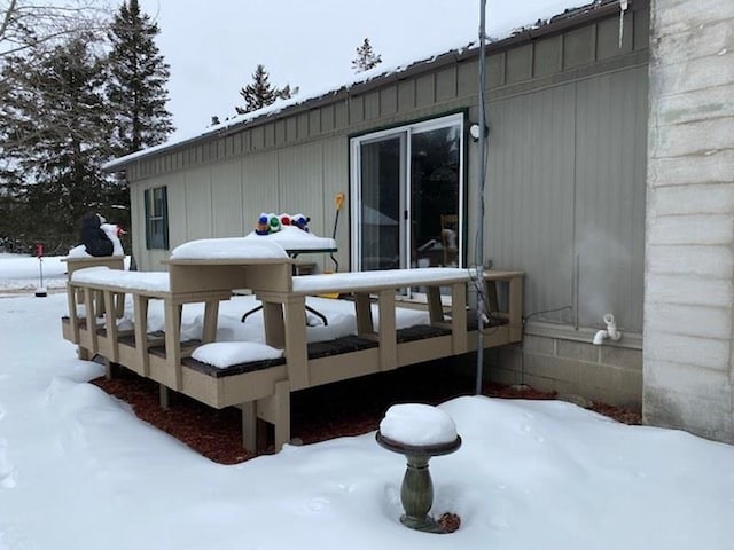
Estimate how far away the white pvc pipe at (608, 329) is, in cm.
366.3
